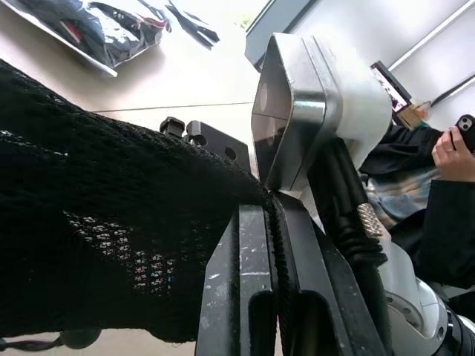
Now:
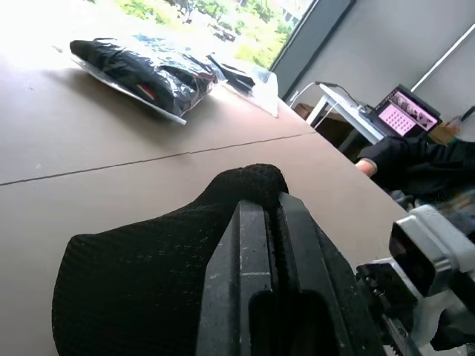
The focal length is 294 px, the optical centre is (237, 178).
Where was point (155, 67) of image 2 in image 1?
[85, 2]
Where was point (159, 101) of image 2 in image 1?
[86, 45]
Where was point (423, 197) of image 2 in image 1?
[376, 177]
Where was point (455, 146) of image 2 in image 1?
[416, 131]
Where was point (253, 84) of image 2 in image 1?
[217, 39]
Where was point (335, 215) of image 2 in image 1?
hidden
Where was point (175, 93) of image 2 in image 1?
[108, 38]
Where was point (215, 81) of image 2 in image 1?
[168, 31]
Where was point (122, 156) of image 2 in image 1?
hidden
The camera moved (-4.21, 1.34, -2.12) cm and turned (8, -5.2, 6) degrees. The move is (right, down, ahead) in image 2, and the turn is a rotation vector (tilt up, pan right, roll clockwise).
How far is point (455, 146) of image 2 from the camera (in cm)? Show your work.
Match in image 1: (416, 131)
Lens distortion: too large to triangulate
Estimated depth ≈ 102.4 cm
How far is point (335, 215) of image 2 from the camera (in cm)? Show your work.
Match in image 1: hidden, so can't triangulate
Estimated depth ≈ 41.7 cm
